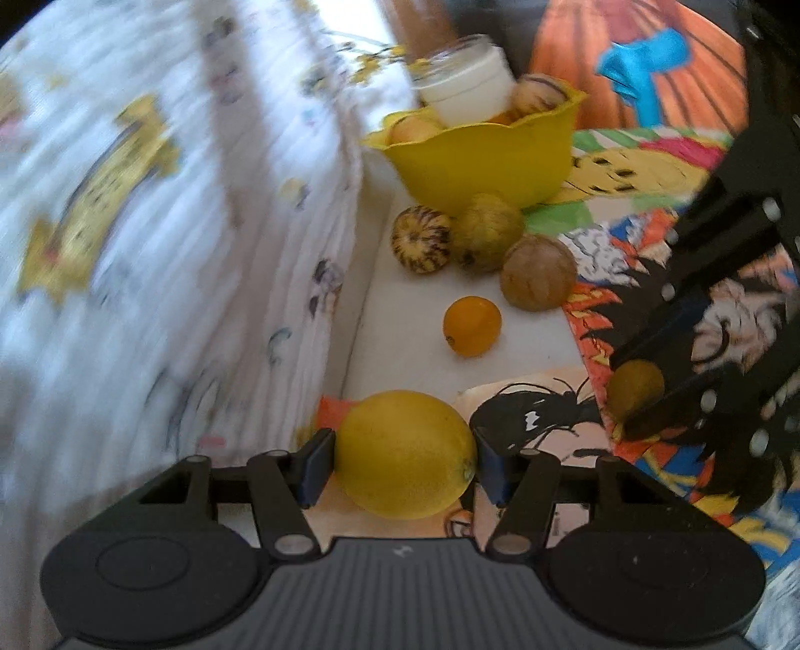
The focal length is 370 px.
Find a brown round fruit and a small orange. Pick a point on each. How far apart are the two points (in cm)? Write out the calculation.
Brown round fruit: pixel (538, 272), depth ≈ 20.0 cm
Small orange: pixel (471, 325), depth ≈ 19.7 cm
Gap in the image plane ≈ 5.1 cm
Depth gap = 20.0 - 19.7 = 0.3 cm
Straight-line distance = √(gap in the image plane² + depth gap²) = √(5.1² + 0.3²) = 5.1 cm
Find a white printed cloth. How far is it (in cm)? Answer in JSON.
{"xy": [165, 240], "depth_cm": 7.6}
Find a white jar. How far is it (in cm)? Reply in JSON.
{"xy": [464, 90], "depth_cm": 23.1}
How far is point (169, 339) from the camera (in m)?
0.075
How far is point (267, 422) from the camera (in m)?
0.118
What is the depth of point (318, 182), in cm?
18.5
